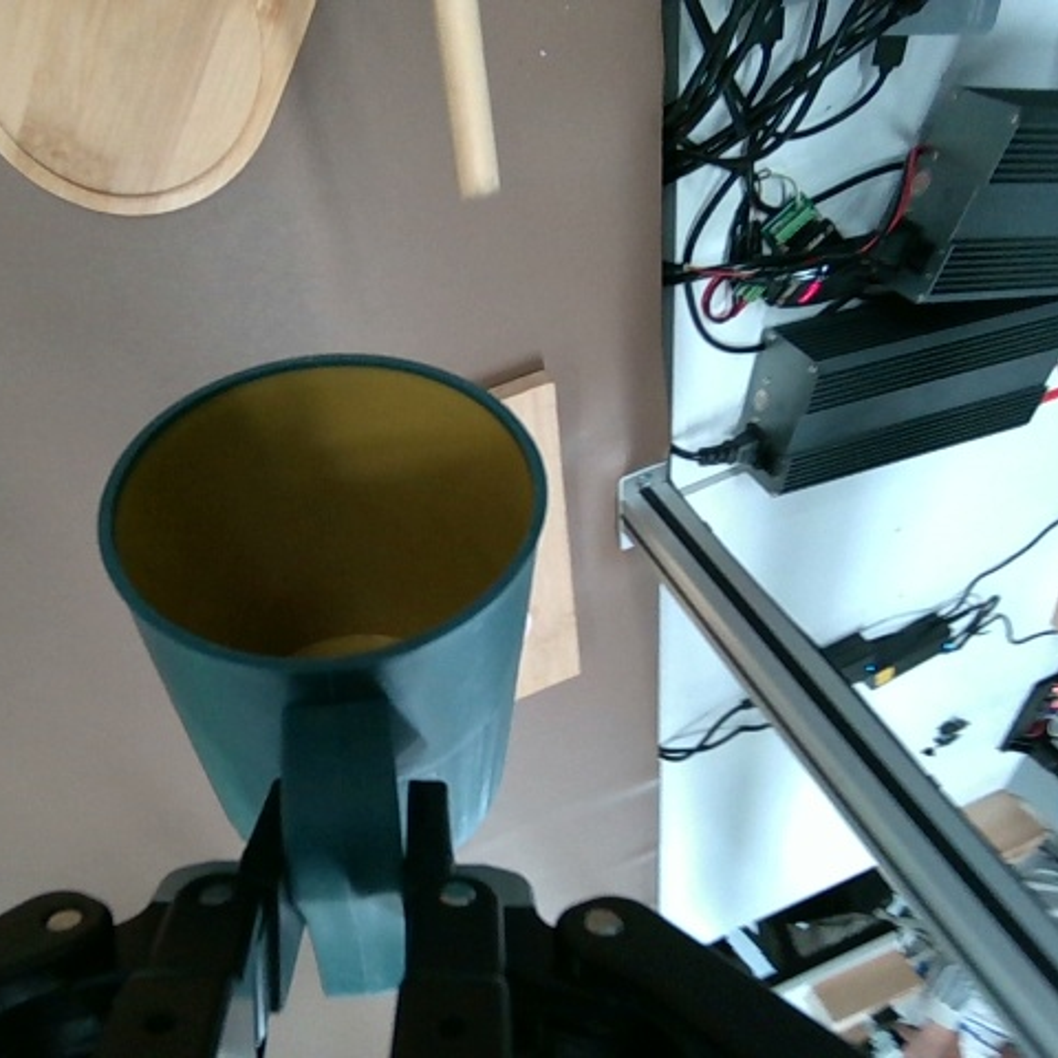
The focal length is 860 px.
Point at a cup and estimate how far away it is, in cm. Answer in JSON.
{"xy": [322, 523], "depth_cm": 21.1}
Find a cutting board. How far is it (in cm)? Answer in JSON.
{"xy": [126, 104], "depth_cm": 37.0}
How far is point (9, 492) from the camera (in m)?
0.48
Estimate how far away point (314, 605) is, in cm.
23.0
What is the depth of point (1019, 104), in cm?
49.1
